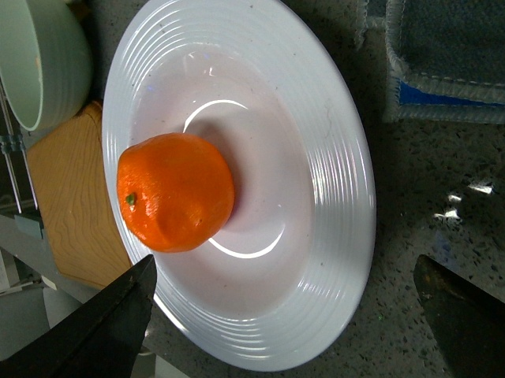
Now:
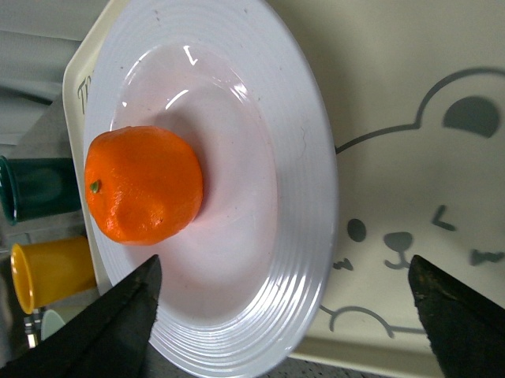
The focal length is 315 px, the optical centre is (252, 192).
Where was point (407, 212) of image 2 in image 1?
out of view
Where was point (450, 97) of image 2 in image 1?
out of view
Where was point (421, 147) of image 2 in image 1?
out of view
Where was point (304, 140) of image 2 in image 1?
moved
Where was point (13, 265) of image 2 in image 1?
out of view
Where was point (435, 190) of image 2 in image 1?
out of view
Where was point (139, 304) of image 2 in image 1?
on the gripper
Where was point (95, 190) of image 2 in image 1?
moved
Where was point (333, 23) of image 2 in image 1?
out of view
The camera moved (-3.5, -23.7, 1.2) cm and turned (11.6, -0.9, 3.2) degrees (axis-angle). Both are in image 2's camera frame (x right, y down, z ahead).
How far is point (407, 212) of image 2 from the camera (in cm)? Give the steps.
In image 1: out of view, so can't triangulate
Estimated depth ≈ 12.5 cm
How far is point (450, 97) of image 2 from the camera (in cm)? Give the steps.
In image 1: out of view, so can't triangulate
Estimated depth ≈ 11.1 cm
